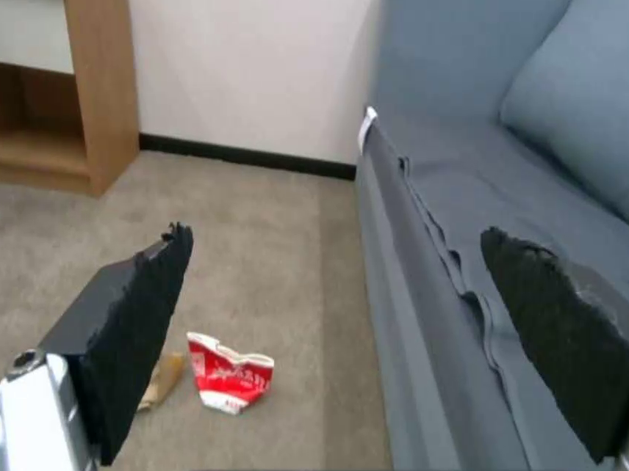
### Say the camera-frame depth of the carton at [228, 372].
Approximately 664 mm.

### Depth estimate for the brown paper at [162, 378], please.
Approximately 652 mm.

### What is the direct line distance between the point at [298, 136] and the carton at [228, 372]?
Approximately 838 mm.

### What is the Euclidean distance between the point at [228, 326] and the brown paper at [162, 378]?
Approximately 176 mm.

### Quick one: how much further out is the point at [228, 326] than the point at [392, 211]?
Approximately 126 mm.

